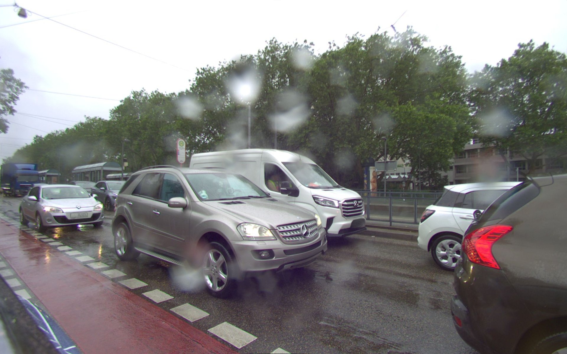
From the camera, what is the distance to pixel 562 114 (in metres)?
36.0

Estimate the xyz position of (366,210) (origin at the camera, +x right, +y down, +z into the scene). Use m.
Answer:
(2.17, 0.84, 7.35)

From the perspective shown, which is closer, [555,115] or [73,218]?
[73,218]

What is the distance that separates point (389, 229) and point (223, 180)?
5.16m

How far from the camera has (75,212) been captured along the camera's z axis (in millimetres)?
9169

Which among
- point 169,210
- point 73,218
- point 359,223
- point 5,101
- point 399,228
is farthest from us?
point 5,101

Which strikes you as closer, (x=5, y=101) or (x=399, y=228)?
(x=399, y=228)

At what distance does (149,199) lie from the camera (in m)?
5.08

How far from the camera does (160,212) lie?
184 inches

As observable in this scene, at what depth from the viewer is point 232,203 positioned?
4.14m

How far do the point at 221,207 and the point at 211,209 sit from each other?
0.14 m

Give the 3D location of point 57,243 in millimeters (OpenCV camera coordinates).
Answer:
(-6587, 1959, 8754)

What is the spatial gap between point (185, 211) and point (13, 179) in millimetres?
40980

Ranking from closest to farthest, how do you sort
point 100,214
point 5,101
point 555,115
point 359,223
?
point 359,223, point 100,214, point 5,101, point 555,115

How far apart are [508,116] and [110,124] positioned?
223 ft

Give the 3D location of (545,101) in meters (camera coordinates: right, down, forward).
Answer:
(33.35, -9.13, 36.90)

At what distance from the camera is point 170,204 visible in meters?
4.24

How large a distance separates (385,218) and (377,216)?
0.28m

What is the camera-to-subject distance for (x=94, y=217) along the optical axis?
954cm

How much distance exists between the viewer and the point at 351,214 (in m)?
6.54

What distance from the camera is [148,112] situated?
60.6 m

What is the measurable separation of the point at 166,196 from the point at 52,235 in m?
6.40

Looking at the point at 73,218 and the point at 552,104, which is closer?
the point at 73,218
